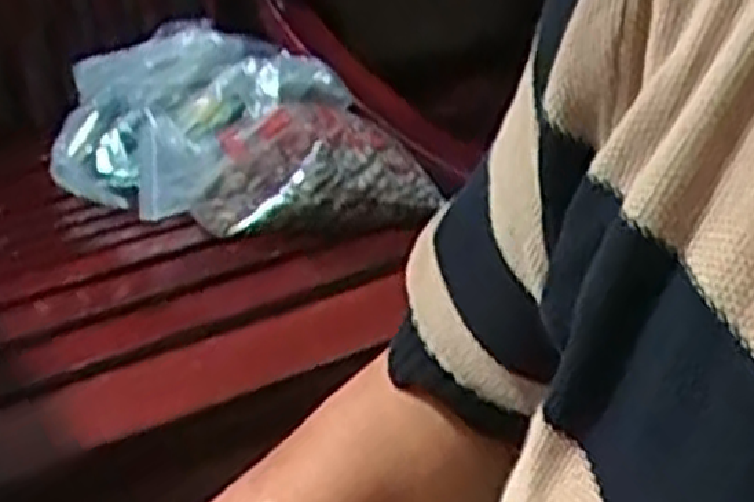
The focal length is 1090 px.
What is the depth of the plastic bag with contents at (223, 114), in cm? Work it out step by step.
Edge pixels: (74, 107), (443, 200)
True size ~ 32.1 cm
Size in the image = sqrt((443 - 74)**2 + (200 - 107)**2) = 381 px
Depth = focal length * true size / size in the image = 1090 * 32.1 / 381 = 91.8 cm
